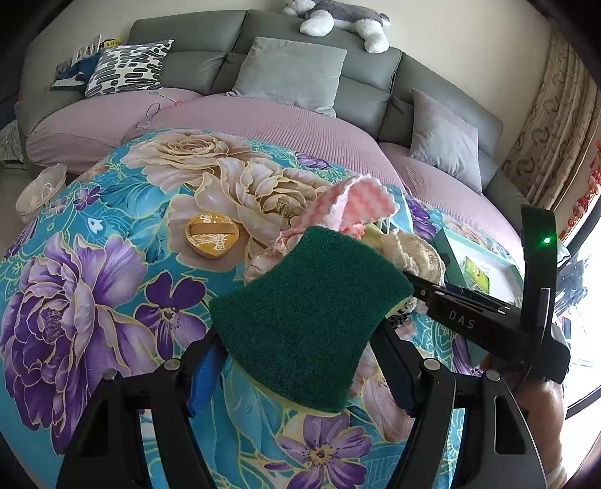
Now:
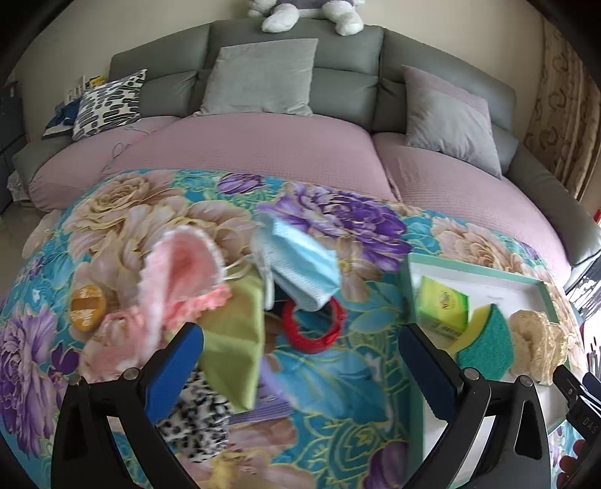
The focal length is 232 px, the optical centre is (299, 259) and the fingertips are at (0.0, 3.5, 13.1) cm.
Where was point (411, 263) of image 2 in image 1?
[446, 236]
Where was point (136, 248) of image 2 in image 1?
[248, 191]
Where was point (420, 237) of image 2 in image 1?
[438, 223]
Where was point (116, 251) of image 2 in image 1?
[224, 189]
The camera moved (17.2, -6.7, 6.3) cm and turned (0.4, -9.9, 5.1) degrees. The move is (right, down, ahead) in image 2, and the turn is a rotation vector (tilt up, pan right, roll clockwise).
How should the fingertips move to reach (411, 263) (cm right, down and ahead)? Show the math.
In image 1: (446, 236)
Lens distortion: too large to triangulate
Depth ≈ 22.8 cm
Right of the camera ≈ 12.0 cm
Down from the camera ≈ 0.5 cm
Offset = (right, down, depth) − fingertips = (12.0, 0.5, 22.8) − (0.0, 3.5, 13.1) = (12.0, -3.0, 9.7) cm
Between the fingers? no
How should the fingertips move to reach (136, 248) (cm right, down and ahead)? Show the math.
In image 1: (248, 191)
Lens distortion: too large to triangulate
Depth ≈ 22.6 cm
Right of the camera ≈ -19.4 cm
Down from the camera ≈ -1.2 cm
Offset = (right, down, depth) − fingertips = (-19.4, -1.2, 22.6) − (0.0, 3.5, 13.1) = (-19.4, -4.7, 9.5) cm
Between the fingers? no
